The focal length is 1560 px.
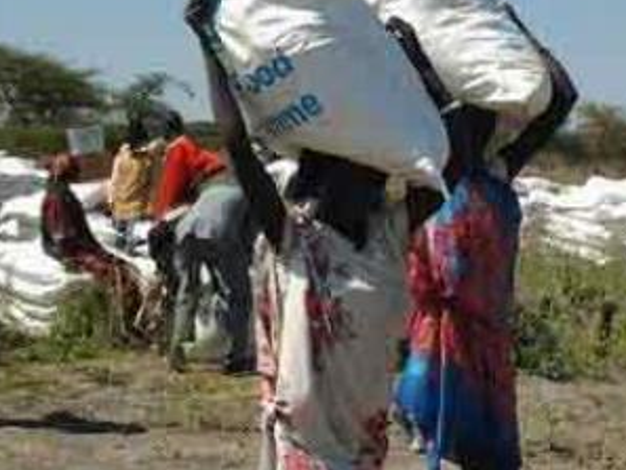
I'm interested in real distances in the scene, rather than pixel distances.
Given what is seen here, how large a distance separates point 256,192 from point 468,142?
3.30ft

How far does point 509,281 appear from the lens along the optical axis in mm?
4067

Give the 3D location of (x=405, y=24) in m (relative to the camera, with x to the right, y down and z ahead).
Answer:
(0.22, -0.51, 3.79)

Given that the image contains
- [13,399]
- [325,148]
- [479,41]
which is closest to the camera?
[325,148]

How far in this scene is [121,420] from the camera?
715cm

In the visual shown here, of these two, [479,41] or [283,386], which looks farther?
[479,41]

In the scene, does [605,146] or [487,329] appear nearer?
[487,329]

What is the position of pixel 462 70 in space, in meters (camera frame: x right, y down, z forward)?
(0.37, -0.41, 3.90)

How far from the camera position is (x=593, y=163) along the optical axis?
37313 millimetres

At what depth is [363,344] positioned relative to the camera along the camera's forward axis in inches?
123

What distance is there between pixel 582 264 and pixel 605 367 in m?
3.70

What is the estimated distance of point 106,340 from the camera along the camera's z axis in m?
8.75

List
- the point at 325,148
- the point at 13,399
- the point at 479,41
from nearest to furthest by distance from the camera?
the point at 325,148, the point at 479,41, the point at 13,399

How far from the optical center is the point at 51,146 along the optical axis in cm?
2517

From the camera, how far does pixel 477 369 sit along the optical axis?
4000 mm

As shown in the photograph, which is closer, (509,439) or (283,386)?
(283,386)

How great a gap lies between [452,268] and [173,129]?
5.93 m

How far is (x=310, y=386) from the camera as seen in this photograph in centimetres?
309

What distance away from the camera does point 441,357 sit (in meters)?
4.00

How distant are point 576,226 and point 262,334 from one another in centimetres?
1136

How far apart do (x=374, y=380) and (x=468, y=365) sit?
35.1 inches

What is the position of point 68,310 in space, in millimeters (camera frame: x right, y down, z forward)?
(-1383, 431, 8776)

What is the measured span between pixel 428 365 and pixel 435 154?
1.00m
